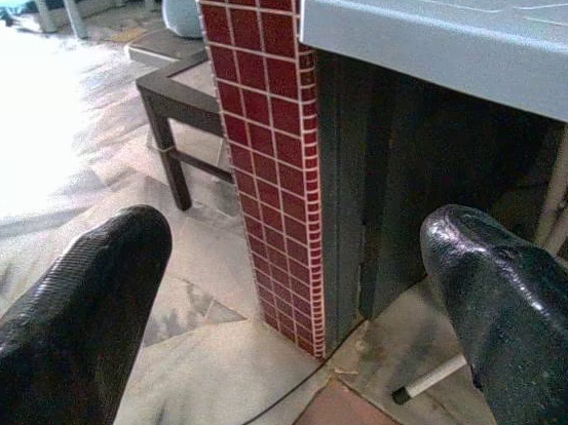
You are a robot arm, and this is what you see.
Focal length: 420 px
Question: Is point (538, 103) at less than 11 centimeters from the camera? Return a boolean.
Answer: False

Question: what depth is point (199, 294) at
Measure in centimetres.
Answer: 101.2 centimeters

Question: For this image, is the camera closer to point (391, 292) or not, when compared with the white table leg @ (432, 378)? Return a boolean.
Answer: False

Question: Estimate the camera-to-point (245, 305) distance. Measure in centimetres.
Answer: 98.1 centimeters

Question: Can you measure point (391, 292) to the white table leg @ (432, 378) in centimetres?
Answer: 19.6 centimeters

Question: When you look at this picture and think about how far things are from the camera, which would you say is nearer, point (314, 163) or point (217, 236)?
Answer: Point (314, 163)

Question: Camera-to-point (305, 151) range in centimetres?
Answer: 51.1 centimeters

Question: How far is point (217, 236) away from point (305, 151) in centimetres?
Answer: 68.9 centimeters

